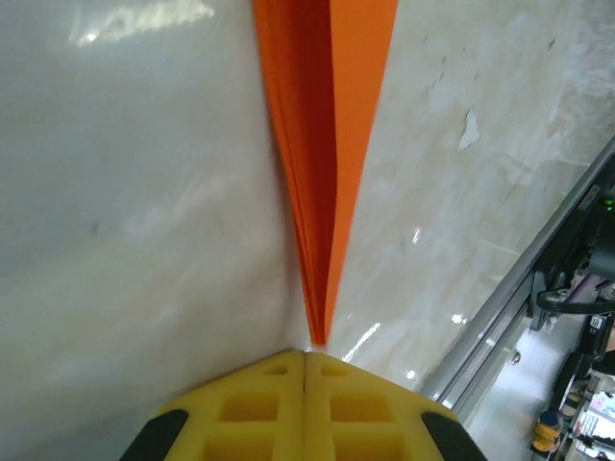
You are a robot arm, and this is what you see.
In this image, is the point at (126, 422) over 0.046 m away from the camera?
yes
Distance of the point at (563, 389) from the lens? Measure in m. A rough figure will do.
0.59 m
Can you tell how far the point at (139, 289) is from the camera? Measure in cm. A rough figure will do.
6 cm
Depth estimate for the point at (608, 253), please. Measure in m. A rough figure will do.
0.28 m
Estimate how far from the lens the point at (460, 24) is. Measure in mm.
101 mm
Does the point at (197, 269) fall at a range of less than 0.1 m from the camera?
yes
